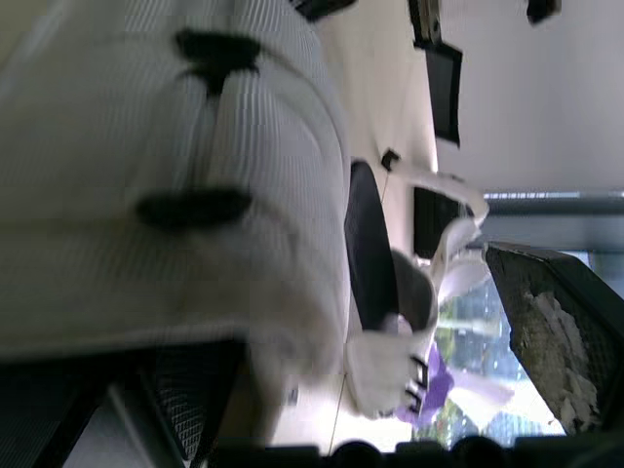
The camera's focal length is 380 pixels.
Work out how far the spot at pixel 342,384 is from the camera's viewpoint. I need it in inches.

12.1

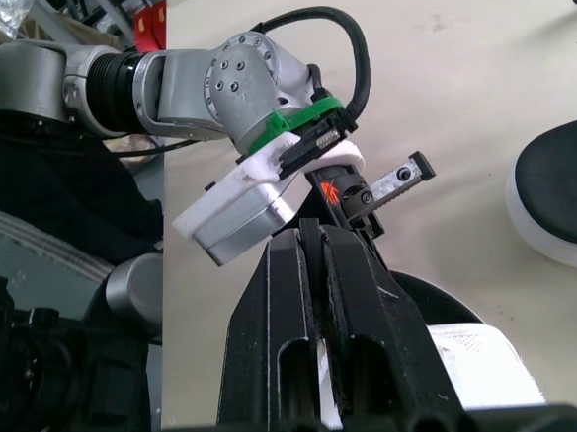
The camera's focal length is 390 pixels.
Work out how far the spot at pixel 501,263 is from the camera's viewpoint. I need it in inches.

8.6

